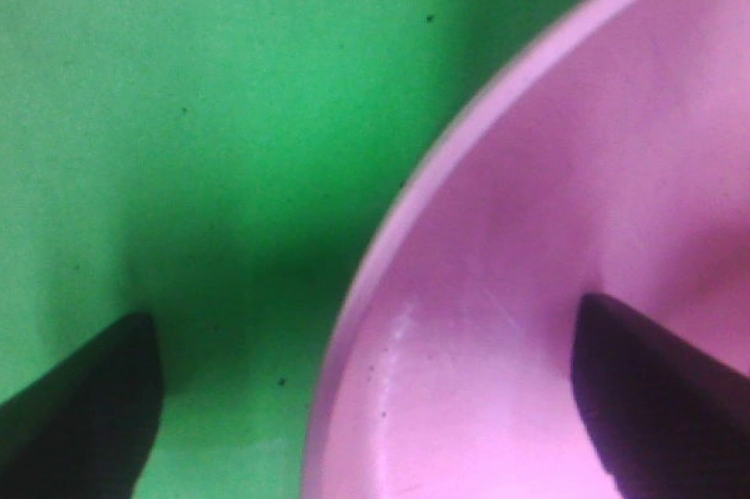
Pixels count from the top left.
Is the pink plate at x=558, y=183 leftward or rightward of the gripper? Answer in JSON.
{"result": "right"}
